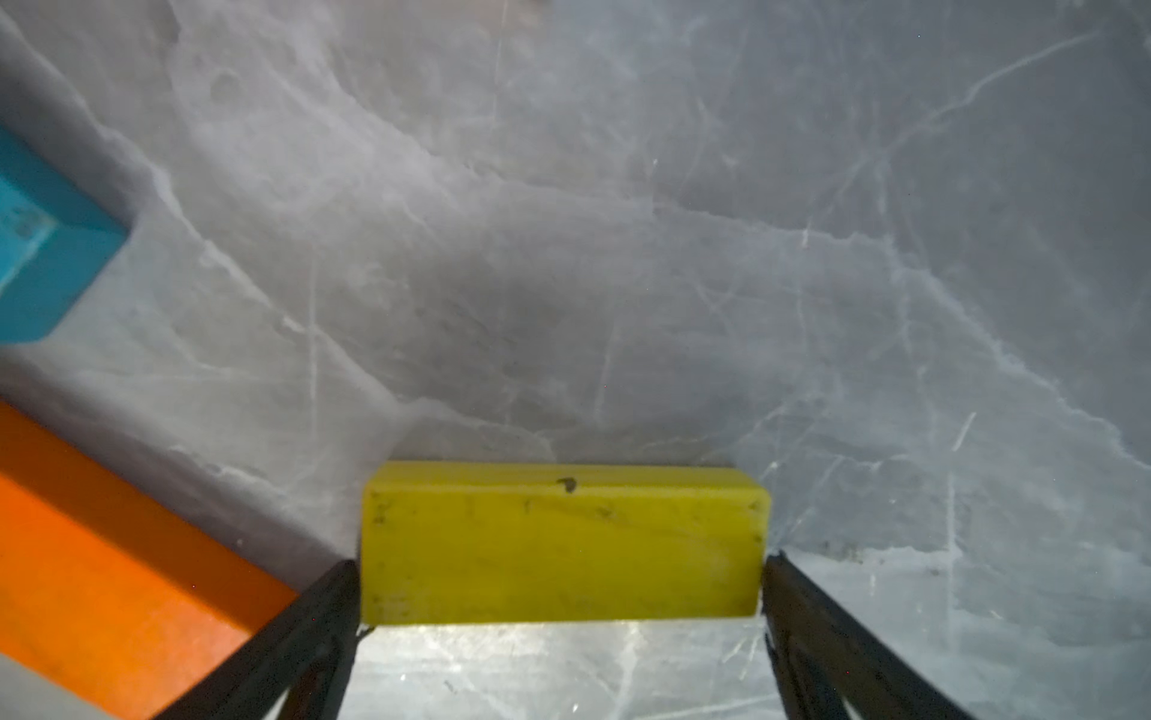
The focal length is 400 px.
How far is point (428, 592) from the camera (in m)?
0.08
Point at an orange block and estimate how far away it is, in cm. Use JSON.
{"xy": [129, 603], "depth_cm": 8.3}
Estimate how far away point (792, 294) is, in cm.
10.5
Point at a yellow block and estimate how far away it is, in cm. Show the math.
Location: (489, 543)
Edge pixels: (362, 543), (764, 543)
Apparent size = 764 − 362 = 402 px
Actual size ≈ 8.8 cm
Distance from the camera = focal length × actual size ÷ apparent size = 400 × 8.8 ÷ 402 = 8.8 cm
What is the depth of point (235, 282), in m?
0.09
